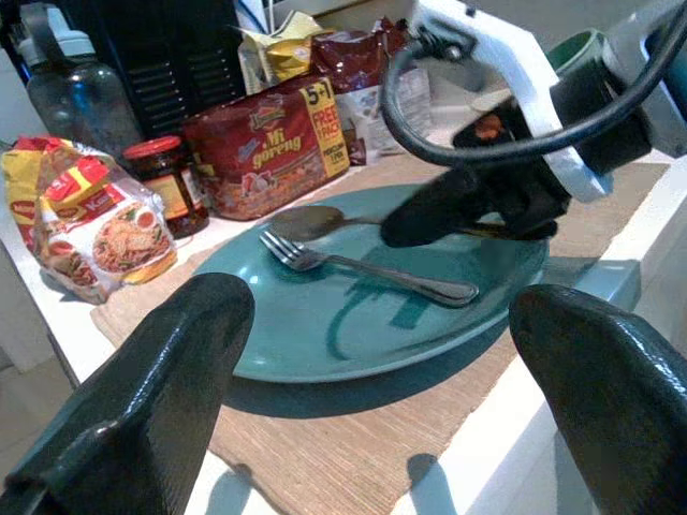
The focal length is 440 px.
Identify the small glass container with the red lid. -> It is a jar.
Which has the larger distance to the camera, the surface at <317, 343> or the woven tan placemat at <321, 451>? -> That would be the surface at <317, 343>.
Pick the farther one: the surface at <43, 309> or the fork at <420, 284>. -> The surface at <43, 309> is more distant.
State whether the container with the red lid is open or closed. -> Closed.
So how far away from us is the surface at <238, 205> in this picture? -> Around 49.4 cm.
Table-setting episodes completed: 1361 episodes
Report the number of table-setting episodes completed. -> 1361 episodes
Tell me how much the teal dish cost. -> Can't tell the price from the photo.
